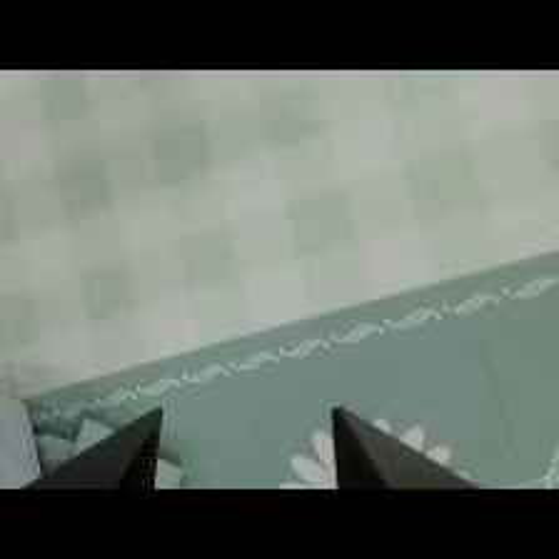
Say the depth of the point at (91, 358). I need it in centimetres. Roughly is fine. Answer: About 43 centimetres.
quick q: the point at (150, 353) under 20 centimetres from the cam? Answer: No.
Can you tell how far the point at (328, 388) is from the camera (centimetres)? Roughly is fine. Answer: About 38 centimetres.
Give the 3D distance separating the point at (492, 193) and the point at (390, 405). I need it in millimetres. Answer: About 150 millimetres.
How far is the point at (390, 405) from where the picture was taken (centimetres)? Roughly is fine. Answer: About 37 centimetres.
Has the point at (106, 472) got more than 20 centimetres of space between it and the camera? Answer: No.
